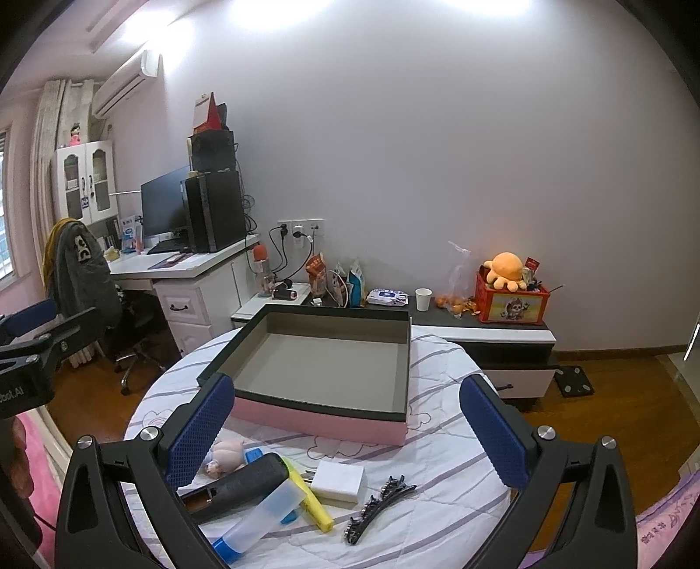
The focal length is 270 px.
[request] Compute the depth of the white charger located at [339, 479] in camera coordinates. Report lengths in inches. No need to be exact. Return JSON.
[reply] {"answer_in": 9}
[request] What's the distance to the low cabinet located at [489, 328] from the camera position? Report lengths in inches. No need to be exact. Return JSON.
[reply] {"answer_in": 40}
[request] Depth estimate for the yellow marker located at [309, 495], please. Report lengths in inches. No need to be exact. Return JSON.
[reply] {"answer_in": 8}
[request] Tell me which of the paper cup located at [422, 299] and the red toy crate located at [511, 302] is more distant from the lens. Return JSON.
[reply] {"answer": "paper cup"}
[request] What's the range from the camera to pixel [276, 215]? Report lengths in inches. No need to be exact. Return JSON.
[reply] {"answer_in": 53}
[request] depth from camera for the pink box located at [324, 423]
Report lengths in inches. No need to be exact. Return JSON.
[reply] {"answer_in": 12}
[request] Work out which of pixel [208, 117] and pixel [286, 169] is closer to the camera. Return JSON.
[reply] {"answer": "pixel [208, 117]"}
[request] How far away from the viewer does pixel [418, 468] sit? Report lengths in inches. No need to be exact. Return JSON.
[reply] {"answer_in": 10}
